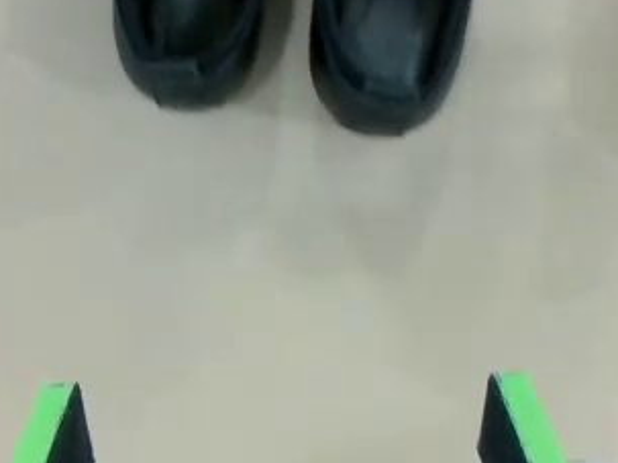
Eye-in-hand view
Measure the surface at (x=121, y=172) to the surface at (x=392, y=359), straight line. 7.4 in.
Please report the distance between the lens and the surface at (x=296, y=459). 17.0 in.
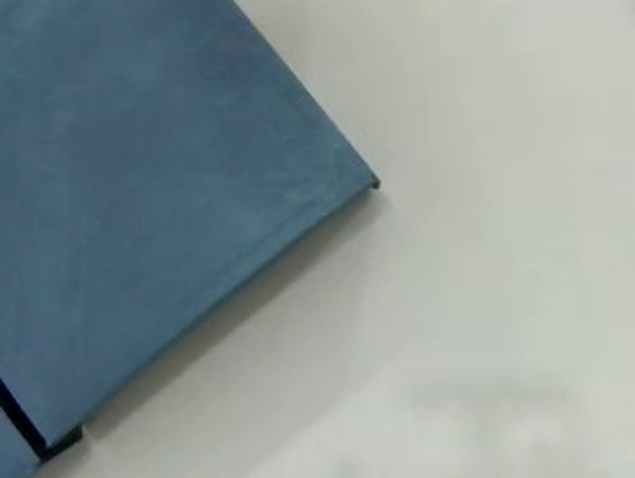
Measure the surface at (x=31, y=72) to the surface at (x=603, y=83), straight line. 12.4 in.
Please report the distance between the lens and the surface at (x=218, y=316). 16.3 in.
